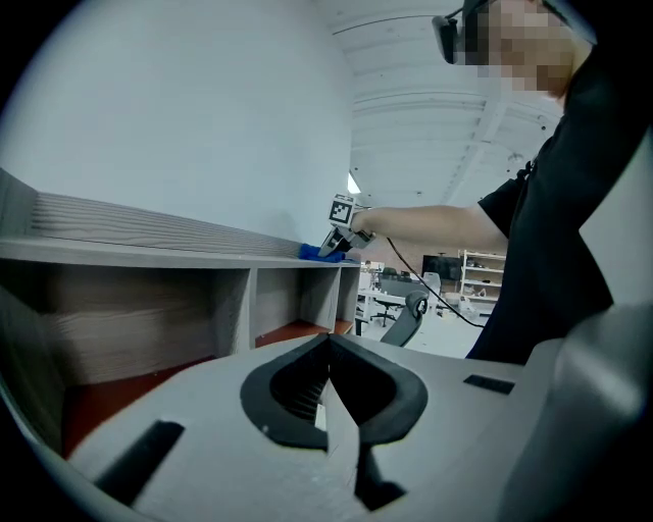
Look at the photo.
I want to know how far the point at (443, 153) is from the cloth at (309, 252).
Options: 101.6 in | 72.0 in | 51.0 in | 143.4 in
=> 101.6 in
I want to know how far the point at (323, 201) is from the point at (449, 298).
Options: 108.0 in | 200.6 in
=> 200.6 in
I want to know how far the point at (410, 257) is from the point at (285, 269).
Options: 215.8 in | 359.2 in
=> 215.8 in
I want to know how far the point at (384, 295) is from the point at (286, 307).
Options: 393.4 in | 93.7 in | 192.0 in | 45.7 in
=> 93.7 in
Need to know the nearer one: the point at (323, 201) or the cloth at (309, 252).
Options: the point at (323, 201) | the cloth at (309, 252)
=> the cloth at (309, 252)
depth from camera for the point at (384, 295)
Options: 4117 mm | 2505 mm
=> 2505 mm
